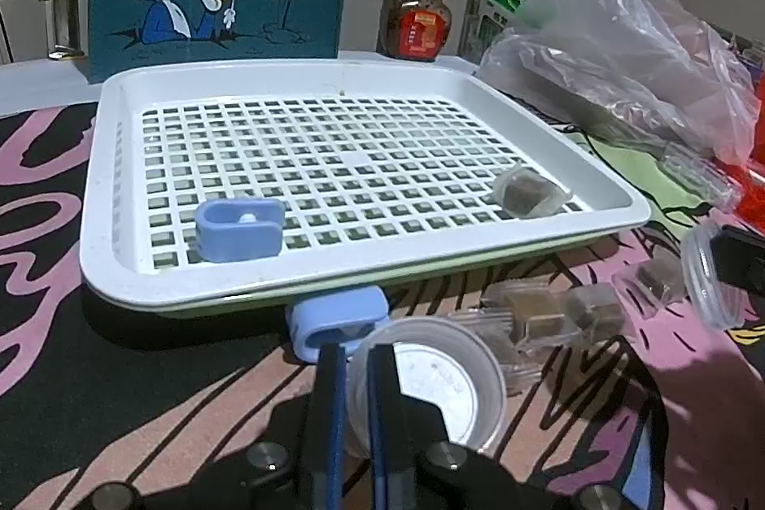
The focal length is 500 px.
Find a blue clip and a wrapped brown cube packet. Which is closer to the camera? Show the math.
Blue clip: pixel (239, 232), depth ≈ 21.2 cm
Wrapped brown cube packet: pixel (526, 195), depth ≈ 28.5 cm
Depths: 21.2 < 28.5
Closer to the camera: blue clip
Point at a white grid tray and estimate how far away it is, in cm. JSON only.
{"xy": [103, 199], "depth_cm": 20.5}
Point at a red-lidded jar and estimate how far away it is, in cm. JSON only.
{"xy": [417, 16], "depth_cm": 55.9}
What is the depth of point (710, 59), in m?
0.378
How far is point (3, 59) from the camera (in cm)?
54.8
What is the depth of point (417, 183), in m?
0.306
